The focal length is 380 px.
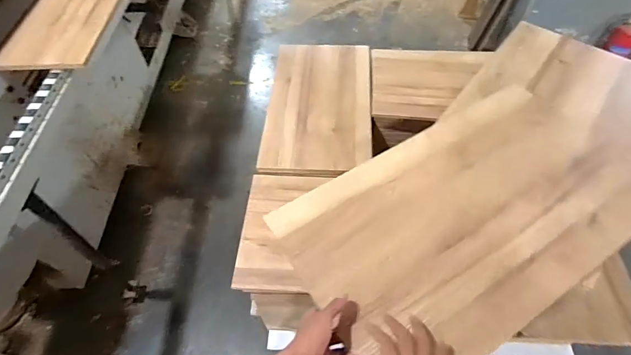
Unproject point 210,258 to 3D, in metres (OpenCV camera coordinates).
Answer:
(-0.481, 0.370, 1.723)

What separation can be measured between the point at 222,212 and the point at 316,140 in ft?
2.505

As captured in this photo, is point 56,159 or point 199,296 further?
point 199,296

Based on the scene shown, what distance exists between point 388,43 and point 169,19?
1.415 meters

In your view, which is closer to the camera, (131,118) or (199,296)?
(199,296)

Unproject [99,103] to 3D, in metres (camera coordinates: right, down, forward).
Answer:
(-0.933, -0.318, 1.625)

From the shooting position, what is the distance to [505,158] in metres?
0.790

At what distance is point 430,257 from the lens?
65.2cm

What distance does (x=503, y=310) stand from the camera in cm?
59.9

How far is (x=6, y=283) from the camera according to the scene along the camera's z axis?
112.5 centimetres

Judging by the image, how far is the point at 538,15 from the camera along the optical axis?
7.294 ft

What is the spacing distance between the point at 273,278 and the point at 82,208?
92.5 centimetres

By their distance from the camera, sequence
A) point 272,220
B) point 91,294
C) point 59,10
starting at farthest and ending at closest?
point 91,294, point 59,10, point 272,220

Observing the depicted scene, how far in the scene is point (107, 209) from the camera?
1682 mm

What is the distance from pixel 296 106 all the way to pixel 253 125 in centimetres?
81.7

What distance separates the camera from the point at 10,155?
908 millimetres

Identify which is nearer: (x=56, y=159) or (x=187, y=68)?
(x=56, y=159)

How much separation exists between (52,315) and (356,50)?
1.652 meters

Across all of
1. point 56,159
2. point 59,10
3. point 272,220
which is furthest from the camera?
point 56,159

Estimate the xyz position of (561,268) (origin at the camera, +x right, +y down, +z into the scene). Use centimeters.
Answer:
(42.0, 15.4, 64.2)

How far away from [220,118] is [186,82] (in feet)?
1.170

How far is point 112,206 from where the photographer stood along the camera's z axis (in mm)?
1716

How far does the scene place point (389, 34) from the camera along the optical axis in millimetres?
2519
